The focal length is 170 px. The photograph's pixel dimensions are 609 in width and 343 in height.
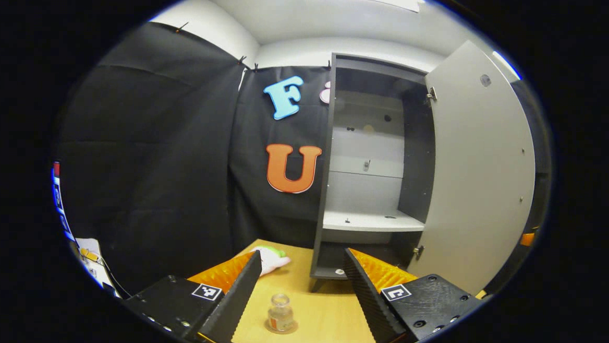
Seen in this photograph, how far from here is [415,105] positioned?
1.622ft

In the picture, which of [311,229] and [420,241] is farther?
[311,229]

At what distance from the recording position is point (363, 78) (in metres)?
0.487

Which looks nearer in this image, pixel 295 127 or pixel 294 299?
pixel 294 299

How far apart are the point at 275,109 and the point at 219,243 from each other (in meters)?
0.967

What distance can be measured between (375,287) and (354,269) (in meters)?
0.037

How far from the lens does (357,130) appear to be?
65.8 cm

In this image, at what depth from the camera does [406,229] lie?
388mm

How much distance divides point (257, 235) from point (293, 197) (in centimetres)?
35.5

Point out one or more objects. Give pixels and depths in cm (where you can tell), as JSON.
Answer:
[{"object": "coaster", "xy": [282, 329]}, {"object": "cabinet", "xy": [372, 166], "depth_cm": 64.7}, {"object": "door", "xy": [476, 172]}]

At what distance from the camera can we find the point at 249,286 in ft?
0.301

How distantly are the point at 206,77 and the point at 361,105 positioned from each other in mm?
864

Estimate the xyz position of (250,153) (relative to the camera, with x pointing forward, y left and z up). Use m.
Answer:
(0.907, 0.309, 0.116)

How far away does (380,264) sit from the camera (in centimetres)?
9.9

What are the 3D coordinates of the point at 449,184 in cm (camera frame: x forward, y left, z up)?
(31.3, -37.7, -3.3)

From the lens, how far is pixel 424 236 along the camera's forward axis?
14.71 inches

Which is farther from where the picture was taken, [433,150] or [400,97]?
[400,97]

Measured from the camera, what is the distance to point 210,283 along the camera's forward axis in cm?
7.0
